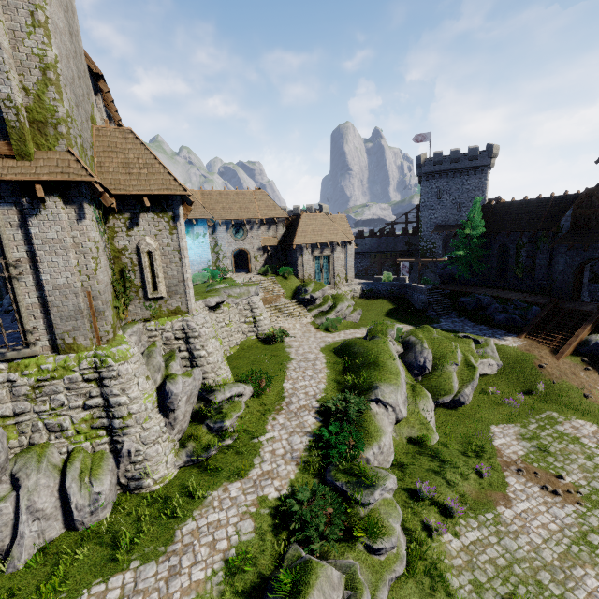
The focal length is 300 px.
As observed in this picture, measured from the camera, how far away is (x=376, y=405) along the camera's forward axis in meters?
14.3

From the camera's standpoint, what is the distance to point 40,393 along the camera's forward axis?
9.97 m

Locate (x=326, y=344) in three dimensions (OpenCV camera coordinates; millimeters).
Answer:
(1979, 3368, 22219)

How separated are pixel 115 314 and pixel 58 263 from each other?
309 cm

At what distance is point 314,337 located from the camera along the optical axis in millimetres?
24000

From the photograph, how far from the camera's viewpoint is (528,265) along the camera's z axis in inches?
1214

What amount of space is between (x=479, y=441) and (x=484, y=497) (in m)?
3.66

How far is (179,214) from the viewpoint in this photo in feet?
45.5

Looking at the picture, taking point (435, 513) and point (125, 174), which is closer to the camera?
point (435, 513)

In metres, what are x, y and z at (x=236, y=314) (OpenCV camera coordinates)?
(-4.62, 1.06, 21.92)

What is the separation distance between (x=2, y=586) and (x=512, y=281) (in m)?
40.5

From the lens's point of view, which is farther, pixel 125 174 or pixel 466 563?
pixel 125 174

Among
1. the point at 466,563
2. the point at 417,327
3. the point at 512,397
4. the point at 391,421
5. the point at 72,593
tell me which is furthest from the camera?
the point at 417,327

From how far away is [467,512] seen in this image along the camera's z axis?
1150cm

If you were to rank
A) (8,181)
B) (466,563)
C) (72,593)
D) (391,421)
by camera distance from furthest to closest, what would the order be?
(391,421) → (466,563) → (8,181) → (72,593)

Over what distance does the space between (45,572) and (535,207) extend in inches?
1638

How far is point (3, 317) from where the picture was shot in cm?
1792

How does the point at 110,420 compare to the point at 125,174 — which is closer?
the point at 110,420

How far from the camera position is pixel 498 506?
11.7m

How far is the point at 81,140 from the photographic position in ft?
36.1

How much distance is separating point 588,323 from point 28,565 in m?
31.5

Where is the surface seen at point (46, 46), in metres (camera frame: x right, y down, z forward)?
(-7.75, -7.75, 9.16)

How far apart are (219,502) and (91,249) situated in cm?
968
